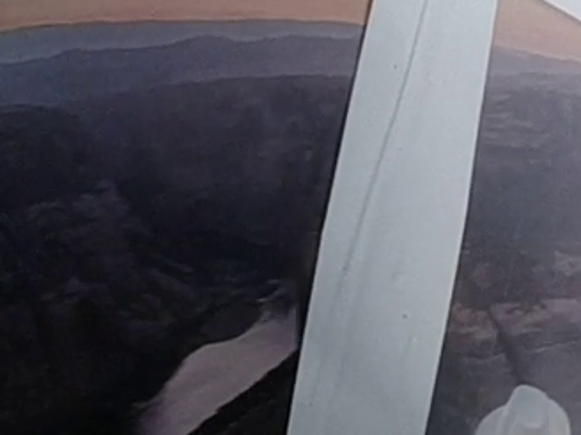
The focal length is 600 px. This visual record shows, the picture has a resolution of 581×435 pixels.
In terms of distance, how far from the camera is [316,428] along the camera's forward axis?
9.5cm

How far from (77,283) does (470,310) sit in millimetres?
68

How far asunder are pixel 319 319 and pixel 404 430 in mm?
26

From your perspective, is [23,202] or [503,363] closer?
[23,202]

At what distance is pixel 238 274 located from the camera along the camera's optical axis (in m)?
0.09

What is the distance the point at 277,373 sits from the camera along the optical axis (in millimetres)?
94

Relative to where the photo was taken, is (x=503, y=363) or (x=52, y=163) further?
(x=503, y=363)

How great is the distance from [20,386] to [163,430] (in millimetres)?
23

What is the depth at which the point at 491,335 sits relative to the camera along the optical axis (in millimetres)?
106

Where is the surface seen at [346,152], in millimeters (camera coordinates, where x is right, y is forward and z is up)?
(9, 100, 11)

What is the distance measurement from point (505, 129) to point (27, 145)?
0.09 meters

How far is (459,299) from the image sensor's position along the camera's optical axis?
0.10m

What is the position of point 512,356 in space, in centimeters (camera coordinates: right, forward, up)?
(4.3, 10.8, -2.7)

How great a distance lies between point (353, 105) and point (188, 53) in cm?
2.9

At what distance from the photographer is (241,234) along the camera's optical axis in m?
0.09

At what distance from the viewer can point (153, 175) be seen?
90 millimetres

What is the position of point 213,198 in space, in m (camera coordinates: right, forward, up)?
(-0.012, 0.092, 0.003)

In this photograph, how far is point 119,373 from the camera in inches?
3.39

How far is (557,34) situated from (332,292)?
0.07 meters

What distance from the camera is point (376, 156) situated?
10.2cm

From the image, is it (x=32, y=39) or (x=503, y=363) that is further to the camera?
(x=503, y=363)
